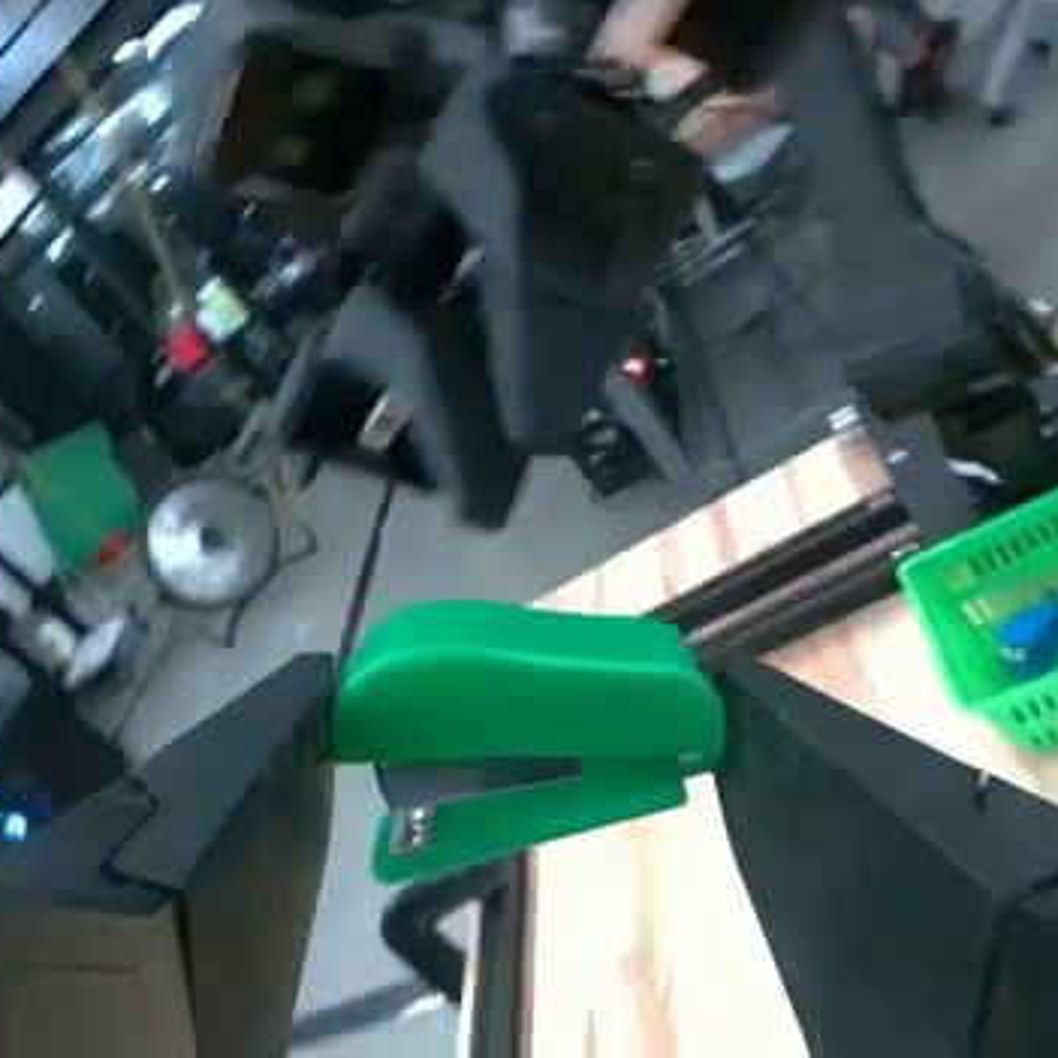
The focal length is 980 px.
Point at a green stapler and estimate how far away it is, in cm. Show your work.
Position in the image: (535, 715)
Endpoints: (491, 603), (559, 837)
Apparent size = √((559 − 491)² + (837 − 603)²) = 244 px
True size ≈ 2.4 cm
Distance = focal length × true size / apparent size = 980 × 2.4 / 244 = 9.6 cm
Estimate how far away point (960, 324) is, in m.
0.486
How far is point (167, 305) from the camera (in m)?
4.595
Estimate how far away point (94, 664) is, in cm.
405.9
